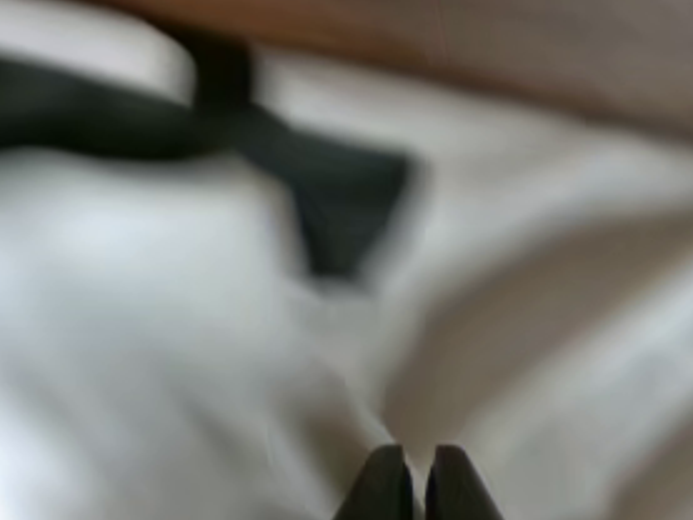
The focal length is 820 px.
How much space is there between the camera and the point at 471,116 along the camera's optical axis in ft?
0.354

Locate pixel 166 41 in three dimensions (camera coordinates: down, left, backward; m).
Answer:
(-0.024, 0.019, -0.089)

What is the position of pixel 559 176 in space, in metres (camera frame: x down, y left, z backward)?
(-0.012, -0.032, -0.117)

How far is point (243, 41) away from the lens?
9.3 centimetres

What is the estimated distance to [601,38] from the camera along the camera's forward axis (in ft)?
0.353

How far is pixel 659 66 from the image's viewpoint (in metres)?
0.114

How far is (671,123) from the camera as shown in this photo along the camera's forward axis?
4.81 inches

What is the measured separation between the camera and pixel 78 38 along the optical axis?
0.084 meters

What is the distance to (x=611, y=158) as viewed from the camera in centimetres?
12.0

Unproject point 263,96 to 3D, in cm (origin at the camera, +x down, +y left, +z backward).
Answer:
(-1.9, 0.9, -9.5)

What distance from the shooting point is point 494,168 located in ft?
0.369

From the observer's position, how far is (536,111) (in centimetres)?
11.3
